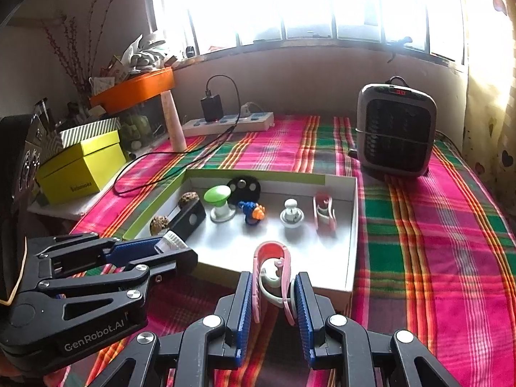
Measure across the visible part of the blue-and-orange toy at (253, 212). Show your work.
Actual size ~ 2.6 cm
Edges: (248, 201), (258, 222)
Apparent size = sqrt((258 - 248)**2 + (222 - 201)**2) = 23 px
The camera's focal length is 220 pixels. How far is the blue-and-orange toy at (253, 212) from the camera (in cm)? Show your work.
Distance from the camera = focal length * actual size / apparent size = 220 * 2.6 / 23 = 24.9 cm
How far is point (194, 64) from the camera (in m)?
0.539
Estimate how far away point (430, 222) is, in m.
0.222
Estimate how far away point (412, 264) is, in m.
0.186
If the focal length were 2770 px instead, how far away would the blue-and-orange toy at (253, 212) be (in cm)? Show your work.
Distance from the camera = focal length * actual size / apparent size = 2770 * 2.6 / 23 = 313.1 cm
